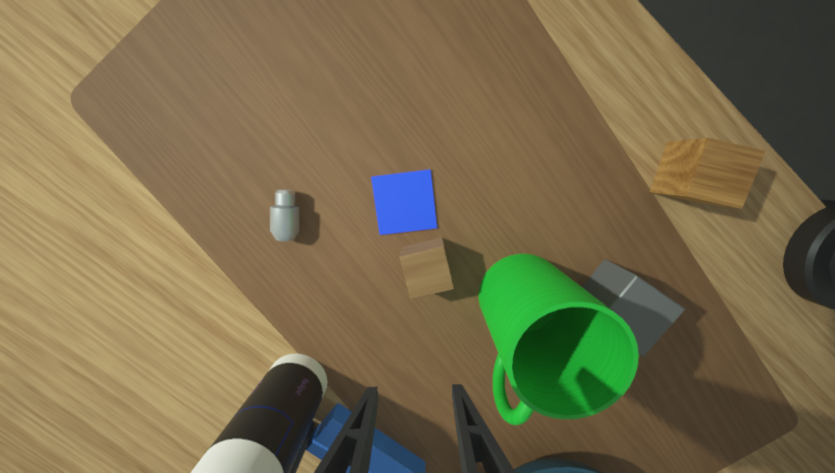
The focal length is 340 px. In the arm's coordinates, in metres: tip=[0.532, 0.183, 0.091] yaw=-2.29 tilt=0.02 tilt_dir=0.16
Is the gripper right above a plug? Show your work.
Plug: pixel (285, 216)
Going straight down, the gripper lands at: (419, 293)
Error right in the picture ~ -0.105 m
Error up in the picture ~ 0.064 m
Picture right, in the arm's axes = (cos(yaw), sin(yaw)) = (cos(-2.29), sin(-2.29)) = (-0.659, -0.752)
Picture up, in the arm's axes = (-sin(yaw), cos(yaw)) = (0.752, -0.659)
Move = error right * picture right + error up * picture up = -0.105 * (-0.659, -0.752) + 0.064 * (0.752, -0.659) = (0.117, 0.037) m
Target = tip + move = (0.532, 0.183) + (0.117, 0.037) = (0.649, 0.220) m
Distance to move = sqrt(0.117**2 + 0.037**2) = 0.123 m
Lined up (within 0.02 m)? 0.123 >= 0.02, so no
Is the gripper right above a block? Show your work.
Block: pixel (634, 303)
Going straight down, the gripper lands at: (419, 293)
Error right in the picture ~ 0.162 m
Error up in the picture ~ -0.007 m
Picture right, in the arm's axes = (cos(yaw), sin(yaw)) = (cos(-2.29), sin(-2.29)) = (-0.659, -0.752)
Picture up, in the arm's axes = (-sin(yaw), cos(yaw)) = (0.752, -0.659)
Move = error right * picture right + error up * picture up = 0.162 * (-0.659, -0.752) + (-0.007) * (0.752, -0.659) = (-0.112, -0.117) m
Target = tip + move = (0.532, 0.183) + (-0.112, -0.117) = (0.420, 0.066) m
Distance to move = sqrt((-0.112)**2 + (-0.117)**2) = 0.162 m
Lined up (within 0.02 m)? 0.162 >= 0.02, so no
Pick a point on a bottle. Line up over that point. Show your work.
Bottle: pixel (270, 421)
Going straight down, the gripper lands at: (419, 293)
Error right in the picture ~ -0.106 m
Error up in the picture ~ -0.073 m
Picture right, in the arm's axes = (cos(yaw), sin(yaw)) = (cos(-2.29), sin(-2.29)) = (-0.659, -0.752)
Picture up, in the arm's axes = (-sin(yaw), cos(yaw)) = (0.752, -0.659)
Move = error right * picture right + error up * picture up = -0.106 * (-0.659, -0.752) + (-0.073) * (0.752, -0.659) = (0.015, 0.128) m
Target = tip + move = (0.532, 0.183) + (0.015, 0.128) = (0.547, 0.311) m
Distance to move = sqrt(0.015**2 + 0.128**2) = 0.129 m
Lined up before the move (within 0.02 m)? 0.129 >= 0.02, so no
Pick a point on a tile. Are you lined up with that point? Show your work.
Tile: pixel (404, 202)
Going straight down, the gripper lands at: (419, 293)
Error right in the picture ~ -0.010 m
Error up in the picture ~ 0.069 m
Picture right, in the arm's axes = (cos(yaw), sin(yaw)) = (cos(-2.29), sin(-2.29)) = (-0.659, -0.752)
Picture up, in the arm's axes = (-sin(yaw), cos(yaw)) = (0.752, -0.659)
Move = error right * picture right + error up * picture up = -0.010 * (-0.659, -0.752) + 0.069 * (0.752, -0.659) = (0.058, -0.038) m
Target = tip + move = (0.532, 0.183) + (0.058, -0.038) = (0.590, 0.145) m
Distance to move = sqrt(0.058**2 + (-0.038)**2) = 0.069 m
Lined up (within 0.02 m)? 0.069 >= 0.02, so no
